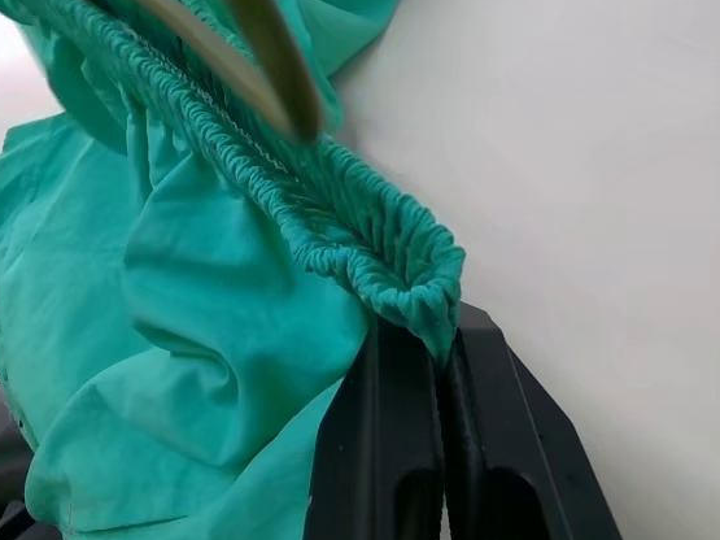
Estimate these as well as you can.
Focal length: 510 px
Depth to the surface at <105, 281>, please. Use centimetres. 20.8 cm
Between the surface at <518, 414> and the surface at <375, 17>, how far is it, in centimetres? 23.1 cm
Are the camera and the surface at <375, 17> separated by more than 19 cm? yes
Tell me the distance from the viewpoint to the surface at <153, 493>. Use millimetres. 129 mm
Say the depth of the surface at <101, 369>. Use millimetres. 178 mm
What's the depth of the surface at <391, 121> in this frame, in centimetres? 23.3 cm
